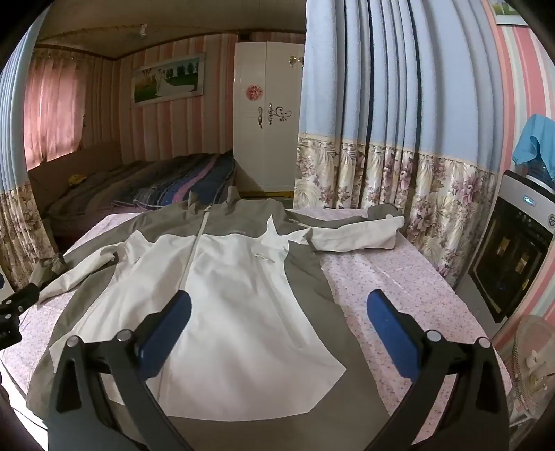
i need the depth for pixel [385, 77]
roughly 50.1 cm
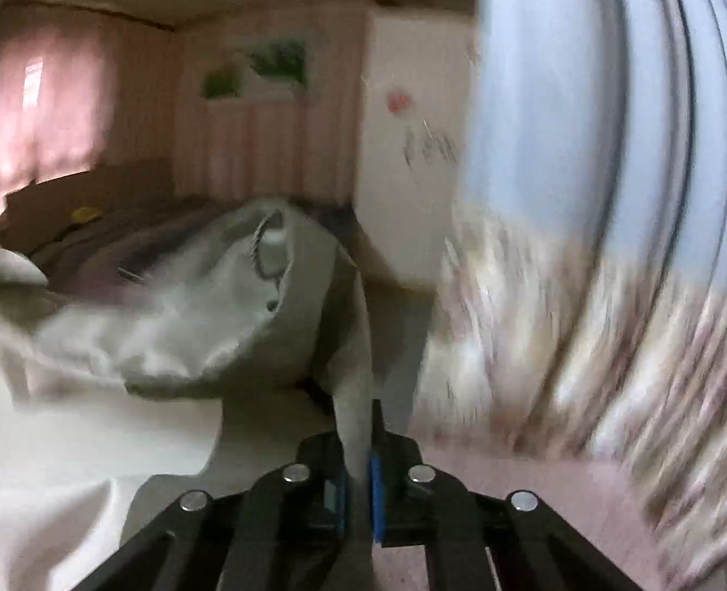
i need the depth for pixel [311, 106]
roughly 260.5 cm
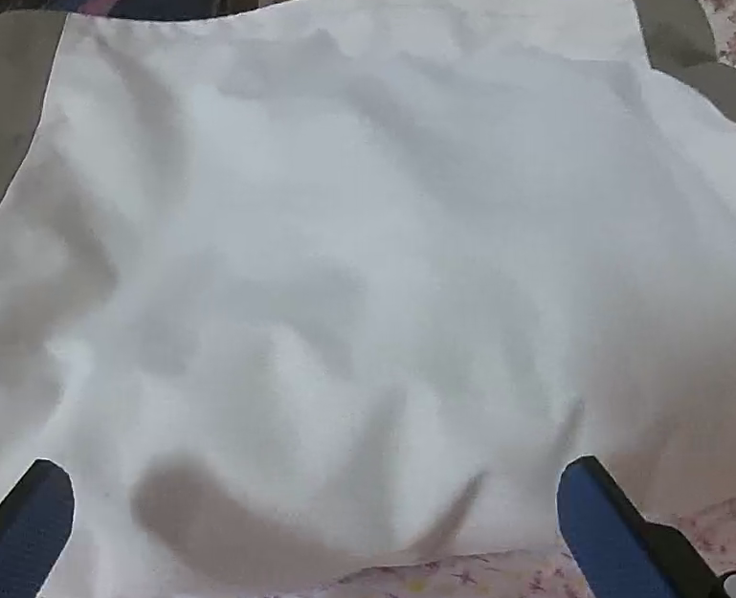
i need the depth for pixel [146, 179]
roughly 22.2 cm
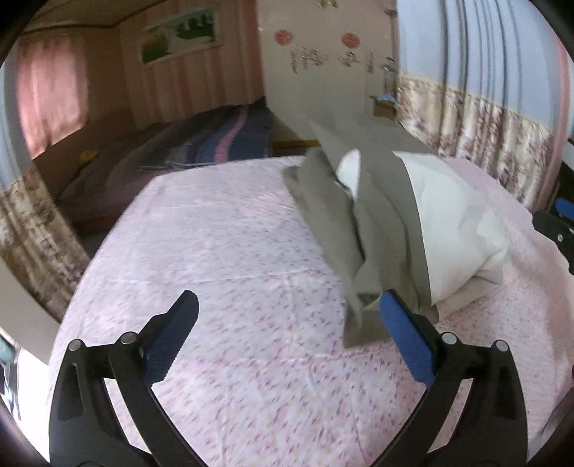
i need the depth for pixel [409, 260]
roughly 18.0 cm
